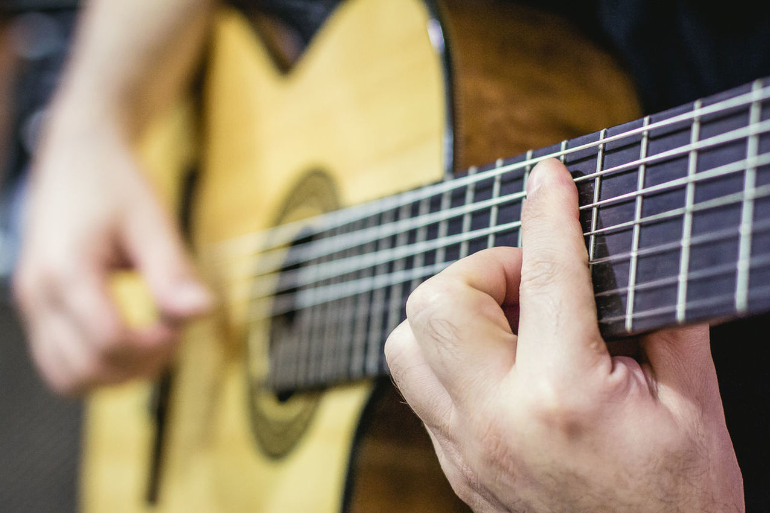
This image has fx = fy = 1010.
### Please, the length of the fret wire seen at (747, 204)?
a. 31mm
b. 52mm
b. 52mm

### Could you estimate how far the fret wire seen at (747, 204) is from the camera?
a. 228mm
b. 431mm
a. 228mm

